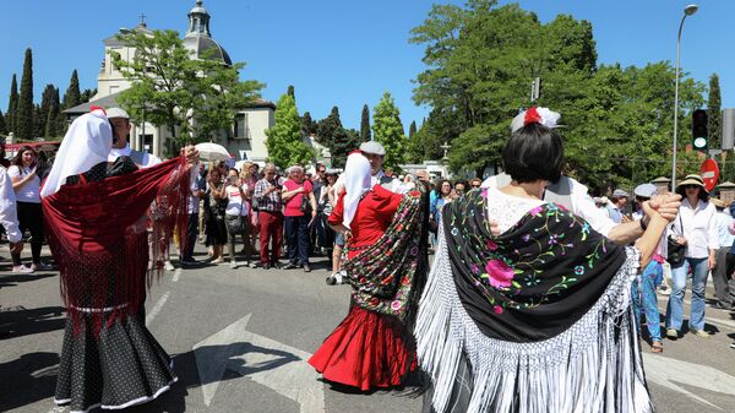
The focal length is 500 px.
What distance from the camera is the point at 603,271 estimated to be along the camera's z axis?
6.94 ft

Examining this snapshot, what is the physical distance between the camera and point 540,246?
7.12 feet

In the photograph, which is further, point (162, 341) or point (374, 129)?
point (374, 129)

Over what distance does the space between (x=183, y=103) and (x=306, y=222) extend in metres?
29.4

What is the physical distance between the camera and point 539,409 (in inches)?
87.3

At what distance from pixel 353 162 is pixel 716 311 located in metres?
7.23

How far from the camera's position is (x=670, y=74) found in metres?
43.1

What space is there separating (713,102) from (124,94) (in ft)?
267

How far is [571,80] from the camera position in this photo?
2728cm

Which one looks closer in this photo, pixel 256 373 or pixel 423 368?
pixel 423 368

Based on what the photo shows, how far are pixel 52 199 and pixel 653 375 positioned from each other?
17.5 ft

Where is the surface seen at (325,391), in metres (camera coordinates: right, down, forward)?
(-0.34, 1.51, 4.06)

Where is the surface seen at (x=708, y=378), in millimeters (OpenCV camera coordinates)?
(3305, 1661, 4828)

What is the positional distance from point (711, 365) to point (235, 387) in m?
4.85

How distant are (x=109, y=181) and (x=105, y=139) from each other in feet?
0.97

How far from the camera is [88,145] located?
10.9 ft

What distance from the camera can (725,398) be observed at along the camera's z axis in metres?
4.29

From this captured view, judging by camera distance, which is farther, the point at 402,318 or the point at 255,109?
the point at 255,109

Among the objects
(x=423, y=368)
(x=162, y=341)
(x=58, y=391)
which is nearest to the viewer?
(x=423, y=368)

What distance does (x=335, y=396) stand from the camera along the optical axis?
397cm

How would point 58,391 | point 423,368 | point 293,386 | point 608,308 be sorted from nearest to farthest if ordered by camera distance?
point 608,308 → point 423,368 → point 58,391 → point 293,386

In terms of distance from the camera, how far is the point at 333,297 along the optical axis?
25.2ft

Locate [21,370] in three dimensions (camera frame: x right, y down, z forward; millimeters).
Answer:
(-3024, 1435, 4355)
